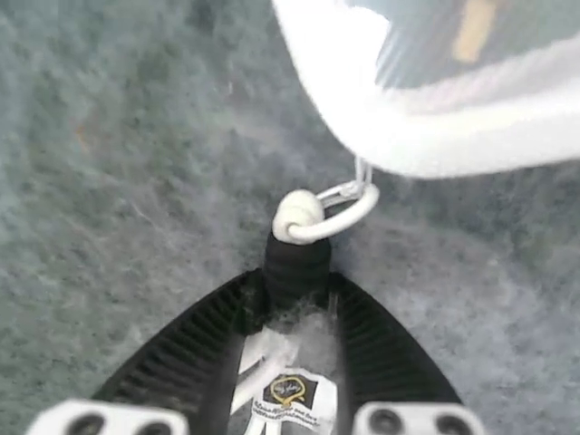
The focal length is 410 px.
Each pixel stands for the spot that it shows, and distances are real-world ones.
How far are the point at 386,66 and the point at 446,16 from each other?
0.051 feet

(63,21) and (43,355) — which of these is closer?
(63,21)

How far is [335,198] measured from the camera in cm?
10.9

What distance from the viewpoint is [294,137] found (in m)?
0.10

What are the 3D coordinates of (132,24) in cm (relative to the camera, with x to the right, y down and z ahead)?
(-3.7, -4.2, 9.0)

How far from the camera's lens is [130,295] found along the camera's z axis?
0.397 feet

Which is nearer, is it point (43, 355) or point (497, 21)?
point (497, 21)

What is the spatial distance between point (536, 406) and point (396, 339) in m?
0.09

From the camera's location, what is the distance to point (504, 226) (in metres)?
0.11

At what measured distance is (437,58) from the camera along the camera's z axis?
0.09 m

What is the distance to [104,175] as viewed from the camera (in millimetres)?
106

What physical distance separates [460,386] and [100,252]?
0.12m

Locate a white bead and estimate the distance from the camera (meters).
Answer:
(299, 216), 0.105 meters

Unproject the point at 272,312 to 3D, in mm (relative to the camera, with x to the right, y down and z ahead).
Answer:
(-8, 28, 122)

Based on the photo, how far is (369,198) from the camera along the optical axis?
10.6cm

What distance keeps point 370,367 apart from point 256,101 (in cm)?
6.6

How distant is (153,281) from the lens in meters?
0.12

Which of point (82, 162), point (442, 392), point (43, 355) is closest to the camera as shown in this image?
point (442, 392)
